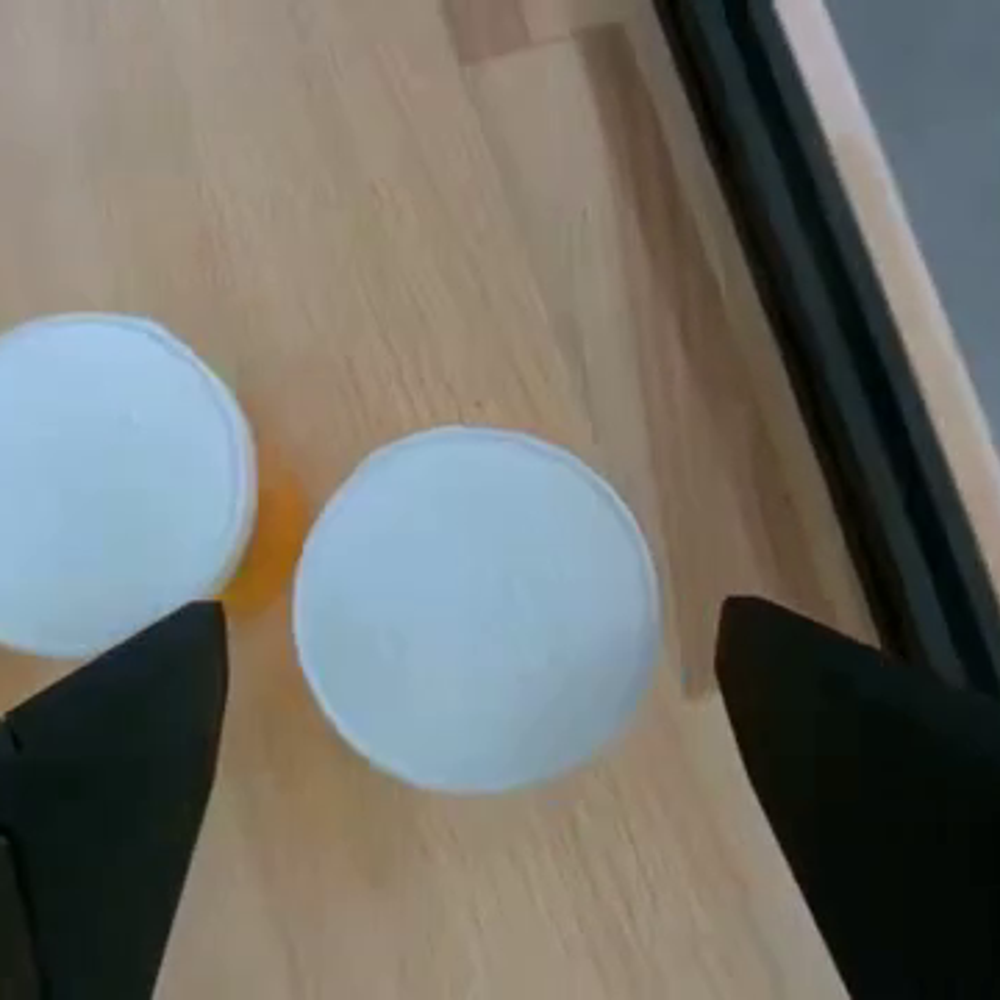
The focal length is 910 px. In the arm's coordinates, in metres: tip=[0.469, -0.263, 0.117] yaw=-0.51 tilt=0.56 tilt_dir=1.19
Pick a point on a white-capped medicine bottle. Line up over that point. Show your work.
White-capped medicine bottle: at (473, 640)
Where the gripper would land: (497, 646)
Error right in the image ~ -0.003 m
Error up in the image ~ 0.001 m
Image right, in the arm's axes = (cos(yaw), sin(yaw)) = (cos(-0.51), sin(-0.51)) = (0.873, -0.488)
Image up, in the arm's axes = (-sin(yaw), cos(yaw)) = (0.488, 0.873)
Move = error right * image right + error up * image up = -0.003 * (0.873, -0.488) + 0.001 * (0.488, 0.873) = (-0.002, 0.002) m
Goal = tip + move = (0.469, -0.263) + (-0.002, 0.002) = (0.467, -0.261) m
Distance to move = sqrt((-0.002)**2 + 0.002**2) = 0.003 m
Already lined up (within 0.02 m)? 0.003 < 0.02, so yes
